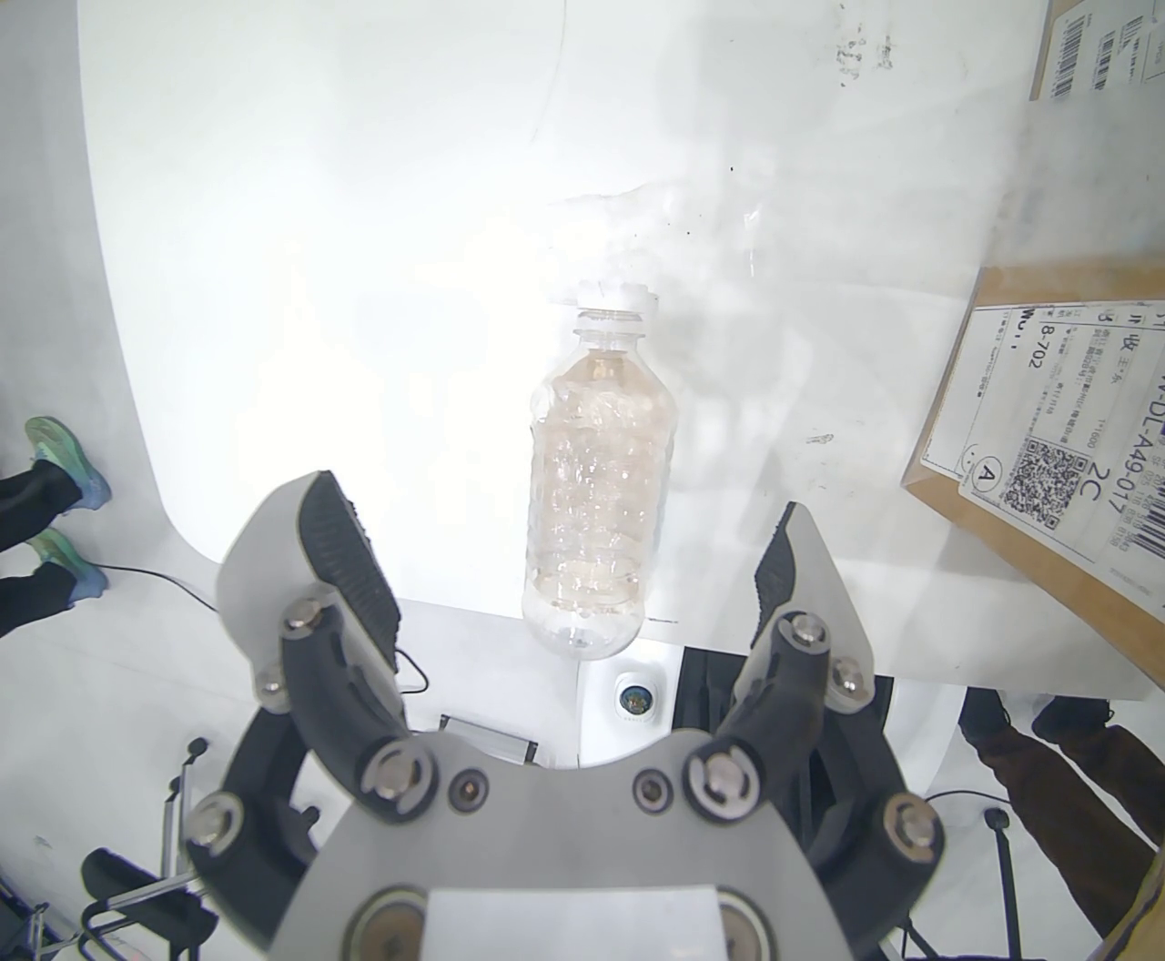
What's the end-to-end length of the bottle @ [604, 415]? Give it in inches. Format: JSON Answer: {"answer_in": 6.9}
please estimate depth for the bottle @ [604, 415]
Give it in inches. Format: JSON Answer: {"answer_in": 7.1}
width check, the bottle @ [604, 415] vs 1 inch: is it wider
Format: JSON Answer: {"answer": true}
